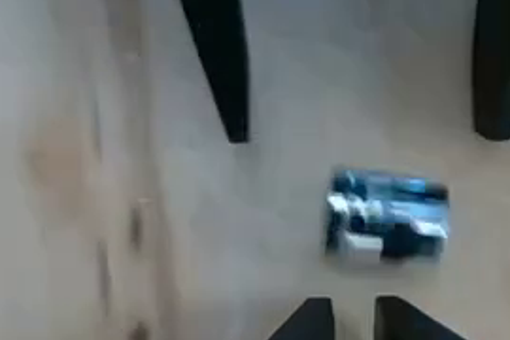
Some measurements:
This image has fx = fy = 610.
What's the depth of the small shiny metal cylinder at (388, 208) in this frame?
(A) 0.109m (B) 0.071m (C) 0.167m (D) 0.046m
(A)
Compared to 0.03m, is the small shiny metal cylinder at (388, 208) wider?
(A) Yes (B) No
(B)
